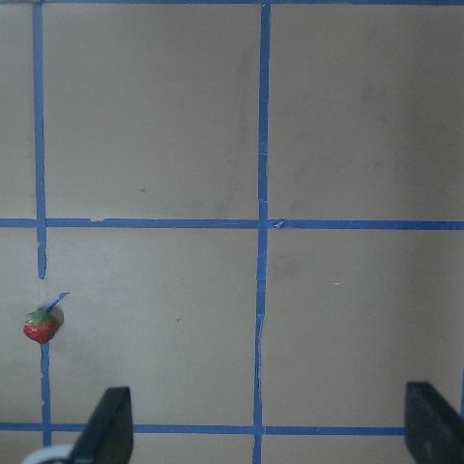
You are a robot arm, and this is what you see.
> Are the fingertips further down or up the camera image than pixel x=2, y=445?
In the camera image, the fingertips appear further up.
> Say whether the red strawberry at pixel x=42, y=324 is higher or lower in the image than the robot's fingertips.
The red strawberry at pixel x=42, y=324 is higher in the image.
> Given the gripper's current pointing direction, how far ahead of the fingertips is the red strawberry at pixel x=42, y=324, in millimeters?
That'd be 311 millimeters.
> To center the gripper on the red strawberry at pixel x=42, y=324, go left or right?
Should be left.
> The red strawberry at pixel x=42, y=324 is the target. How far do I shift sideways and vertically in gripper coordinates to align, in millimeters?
The gripper should go 218 millimeters left and 72 millimeters down.
